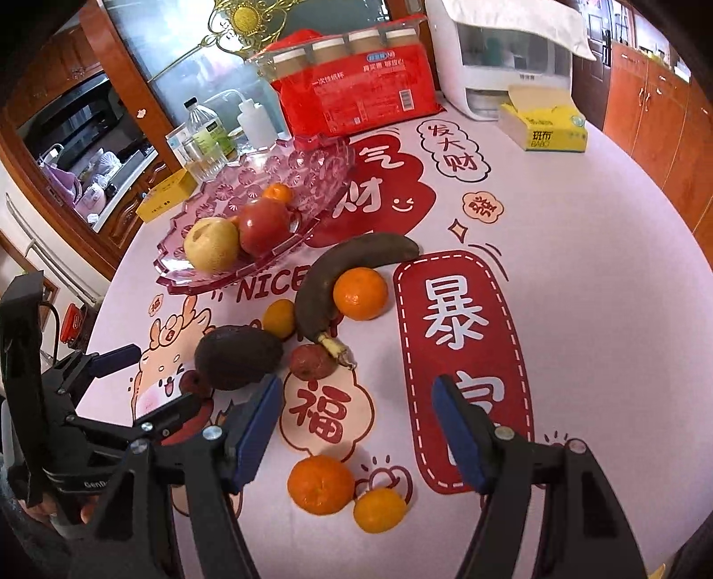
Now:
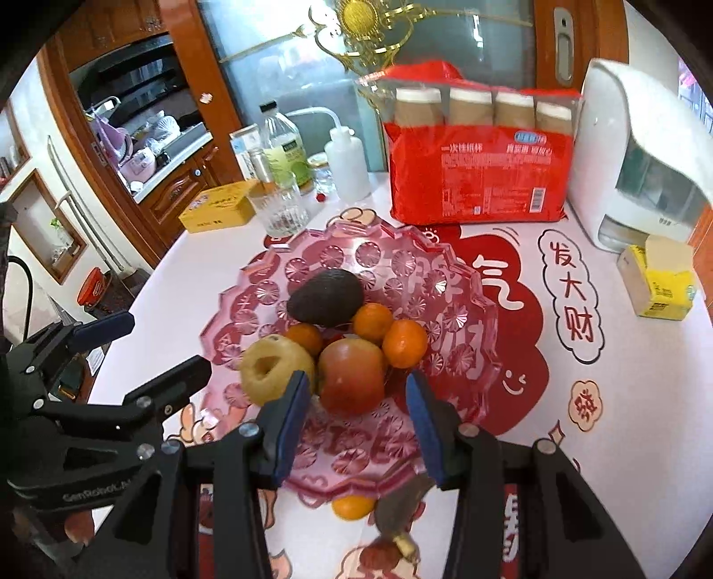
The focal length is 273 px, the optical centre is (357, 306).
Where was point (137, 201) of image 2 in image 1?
[96, 230]
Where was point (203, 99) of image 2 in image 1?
[139, 115]
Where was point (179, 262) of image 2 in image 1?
[141, 244]
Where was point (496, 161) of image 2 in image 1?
[358, 80]
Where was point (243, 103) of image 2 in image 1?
[172, 109]
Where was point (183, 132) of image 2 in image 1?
[123, 163]
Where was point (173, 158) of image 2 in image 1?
[119, 187]
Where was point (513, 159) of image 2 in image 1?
[372, 74]
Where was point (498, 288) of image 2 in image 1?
[380, 160]
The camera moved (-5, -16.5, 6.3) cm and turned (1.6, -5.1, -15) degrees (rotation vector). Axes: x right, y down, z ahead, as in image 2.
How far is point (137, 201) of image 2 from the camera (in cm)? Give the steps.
Match in image 1: (96, 230)
Lens distortion: too large to triangulate
Estimated depth ≈ 86.9 cm
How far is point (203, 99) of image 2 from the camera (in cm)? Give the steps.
Match in image 1: (139, 115)
Lens distortion: too large to triangulate
Estimated depth ≈ 39.8 cm
